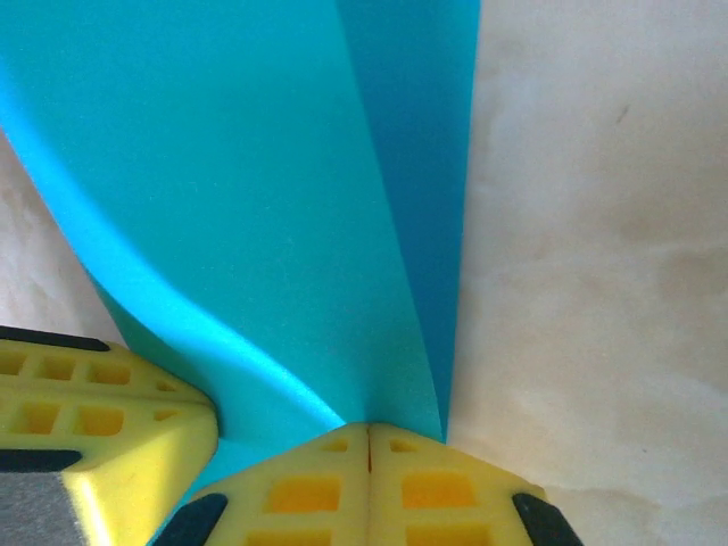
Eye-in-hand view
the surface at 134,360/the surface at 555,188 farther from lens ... surface at 134,360
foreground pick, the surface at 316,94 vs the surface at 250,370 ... surface at 316,94
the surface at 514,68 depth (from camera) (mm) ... 65
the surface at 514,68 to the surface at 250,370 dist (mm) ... 84
